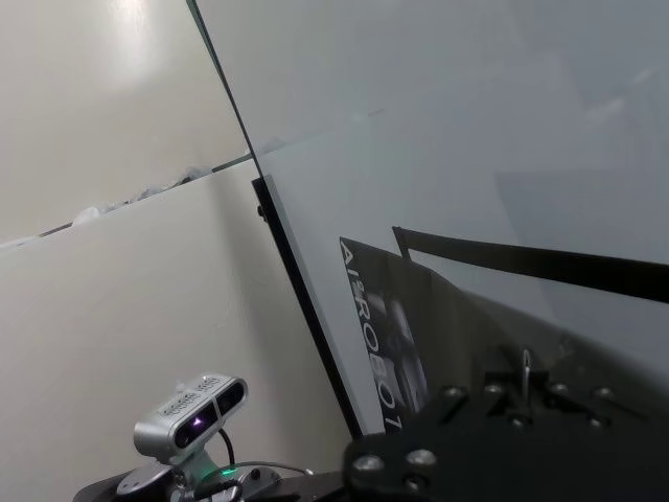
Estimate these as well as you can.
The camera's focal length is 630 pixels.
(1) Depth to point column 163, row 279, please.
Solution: Close to 1113 millimeters.
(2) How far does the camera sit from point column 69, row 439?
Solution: It's about 1116 millimeters away.
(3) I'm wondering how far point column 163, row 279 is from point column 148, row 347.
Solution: It comes to 123 millimeters.
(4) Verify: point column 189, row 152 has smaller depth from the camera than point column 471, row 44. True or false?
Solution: False.
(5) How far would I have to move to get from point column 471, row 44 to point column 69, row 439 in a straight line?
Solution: That's roughly 1072 millimeters.
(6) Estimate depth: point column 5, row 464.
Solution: Approximately 1103 millimeters.
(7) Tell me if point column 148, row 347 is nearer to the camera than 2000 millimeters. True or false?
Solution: True.
